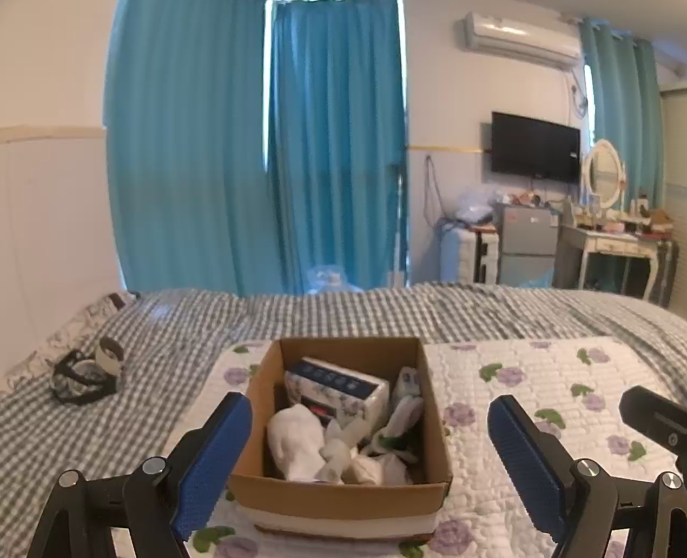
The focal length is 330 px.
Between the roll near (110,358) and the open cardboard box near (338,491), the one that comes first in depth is the open cardboard box.
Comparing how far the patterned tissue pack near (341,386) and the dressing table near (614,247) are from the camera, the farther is the dressing table.
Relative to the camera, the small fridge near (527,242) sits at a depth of 179 cm.
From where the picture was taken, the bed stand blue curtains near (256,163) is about 190 cm away.
